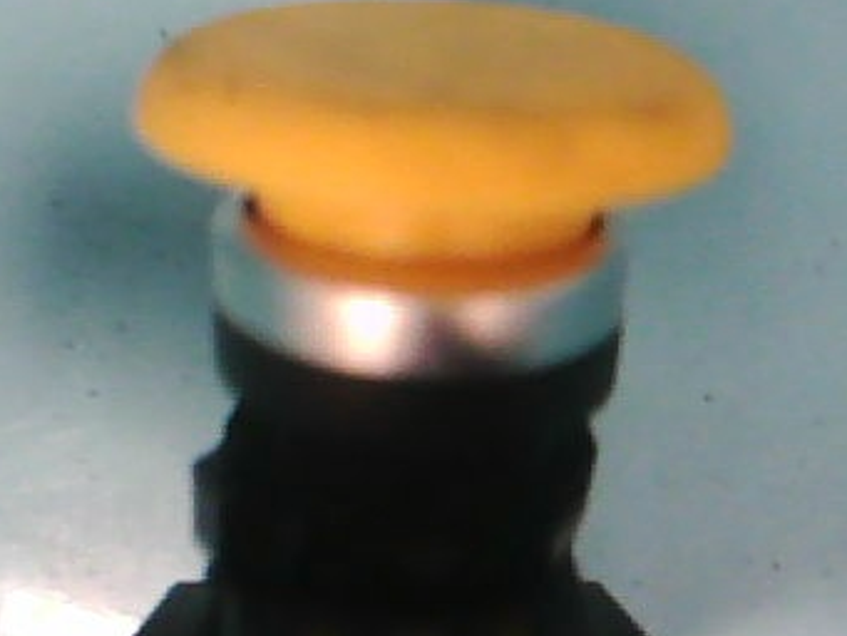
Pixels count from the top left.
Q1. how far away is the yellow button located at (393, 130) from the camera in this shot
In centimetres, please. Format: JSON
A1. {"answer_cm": 7.5}

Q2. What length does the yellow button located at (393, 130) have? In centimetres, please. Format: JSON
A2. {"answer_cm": 4.3}

